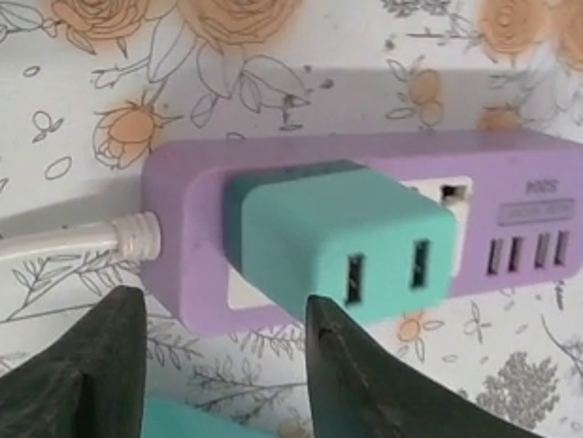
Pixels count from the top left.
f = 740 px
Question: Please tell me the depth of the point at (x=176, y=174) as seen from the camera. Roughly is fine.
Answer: 20 cm

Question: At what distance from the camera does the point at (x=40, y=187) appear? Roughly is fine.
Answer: 20 cm

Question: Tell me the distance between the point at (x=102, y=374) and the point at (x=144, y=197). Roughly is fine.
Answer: 12 cm

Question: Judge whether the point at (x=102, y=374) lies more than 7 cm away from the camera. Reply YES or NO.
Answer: YES

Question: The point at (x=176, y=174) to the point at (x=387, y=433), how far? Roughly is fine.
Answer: 13 cm

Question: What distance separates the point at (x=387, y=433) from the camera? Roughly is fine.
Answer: 8 cm

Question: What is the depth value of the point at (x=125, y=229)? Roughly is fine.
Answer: 20 cm

